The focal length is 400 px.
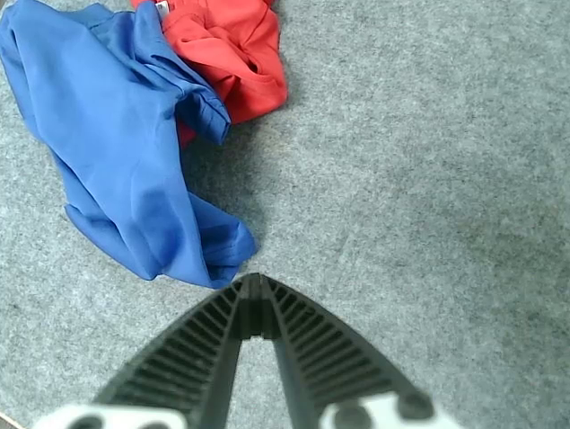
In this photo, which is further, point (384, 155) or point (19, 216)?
point (19, 216)

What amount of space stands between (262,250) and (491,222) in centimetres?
16.3

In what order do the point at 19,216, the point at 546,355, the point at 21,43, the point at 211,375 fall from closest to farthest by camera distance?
the point at 211,375 < the point at 546,355 < the point at 21,43 < the point at 19,216

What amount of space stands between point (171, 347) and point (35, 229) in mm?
297

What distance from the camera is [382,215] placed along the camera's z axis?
0.294m

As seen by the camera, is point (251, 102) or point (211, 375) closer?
point (211, 375)

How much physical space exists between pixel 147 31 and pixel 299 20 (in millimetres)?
121

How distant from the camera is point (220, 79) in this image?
0.914 feet

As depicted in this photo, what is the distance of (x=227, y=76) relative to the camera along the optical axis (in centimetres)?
27.8

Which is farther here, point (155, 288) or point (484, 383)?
point (155, 288)

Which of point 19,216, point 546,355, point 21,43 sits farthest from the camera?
point 19,216

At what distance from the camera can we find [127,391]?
8.2 cm

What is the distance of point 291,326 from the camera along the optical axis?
0.343 feet

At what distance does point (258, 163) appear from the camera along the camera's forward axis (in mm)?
312

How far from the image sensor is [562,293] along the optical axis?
0.272 m

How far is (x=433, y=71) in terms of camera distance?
298mm

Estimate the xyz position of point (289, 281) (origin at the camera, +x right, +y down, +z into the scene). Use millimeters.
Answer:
(3, 49, 298)

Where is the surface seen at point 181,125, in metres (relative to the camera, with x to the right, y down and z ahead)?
(-0.074, -0.063, 0.290)

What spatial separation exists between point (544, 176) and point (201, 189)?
0.247 metres

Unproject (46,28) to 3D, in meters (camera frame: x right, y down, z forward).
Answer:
(-0.179, -0.139, 0.303)

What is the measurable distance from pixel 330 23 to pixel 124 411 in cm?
31.0

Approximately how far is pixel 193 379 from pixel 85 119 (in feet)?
0.846

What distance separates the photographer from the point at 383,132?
0.299 meters
